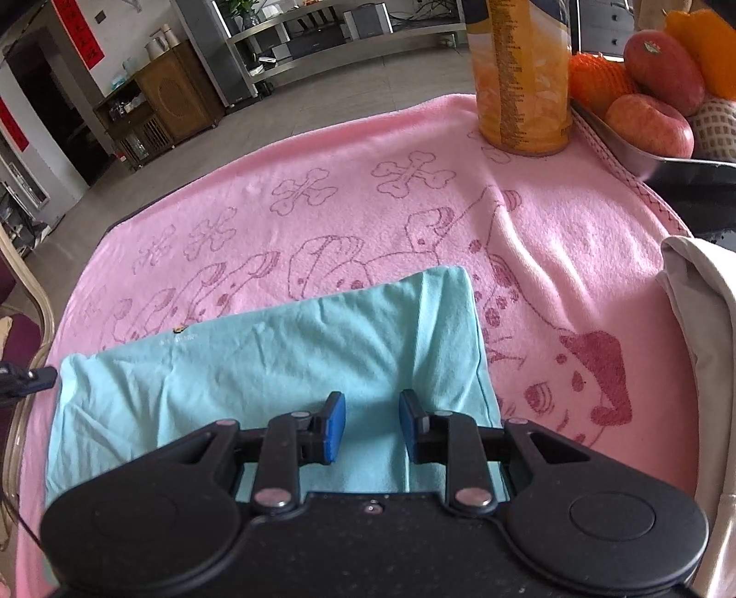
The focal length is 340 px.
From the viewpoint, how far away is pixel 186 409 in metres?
0.196

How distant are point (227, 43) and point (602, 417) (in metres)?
2.293

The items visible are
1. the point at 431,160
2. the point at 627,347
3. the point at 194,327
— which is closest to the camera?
the point at 627,347

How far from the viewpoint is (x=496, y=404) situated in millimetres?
149

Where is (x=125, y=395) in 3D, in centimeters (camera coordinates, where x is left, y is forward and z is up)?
(19.7, 21.4, -6.3)

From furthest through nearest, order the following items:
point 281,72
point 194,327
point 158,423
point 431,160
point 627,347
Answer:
point 281,72 > point 431,160 > point 194,327 > point 158,423 > point 627,347

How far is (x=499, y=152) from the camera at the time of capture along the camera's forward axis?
26.3cm

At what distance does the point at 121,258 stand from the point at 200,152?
1.582 meters

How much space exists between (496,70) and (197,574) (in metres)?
0.310

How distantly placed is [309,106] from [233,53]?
0.730 meters

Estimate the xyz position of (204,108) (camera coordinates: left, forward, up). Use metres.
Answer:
(1.032, 1.615, 1.266)

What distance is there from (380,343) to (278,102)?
6.580 feet

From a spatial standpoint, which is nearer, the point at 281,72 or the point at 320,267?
the point at 320,267

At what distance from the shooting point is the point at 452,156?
0.898ft

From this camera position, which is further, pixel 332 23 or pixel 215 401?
pixel 332 23

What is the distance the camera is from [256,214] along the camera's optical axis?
0.303m

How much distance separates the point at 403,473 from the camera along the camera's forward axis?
14.4 centimetres

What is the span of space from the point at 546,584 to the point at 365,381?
5.51 inches

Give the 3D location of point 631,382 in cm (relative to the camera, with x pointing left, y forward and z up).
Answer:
(-13.5, 13.9, -3.5)

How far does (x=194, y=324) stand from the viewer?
24.5cm

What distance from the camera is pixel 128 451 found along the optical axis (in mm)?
188

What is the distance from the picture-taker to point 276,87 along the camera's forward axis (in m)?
1.797

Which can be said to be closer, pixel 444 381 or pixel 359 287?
pixel 444 381
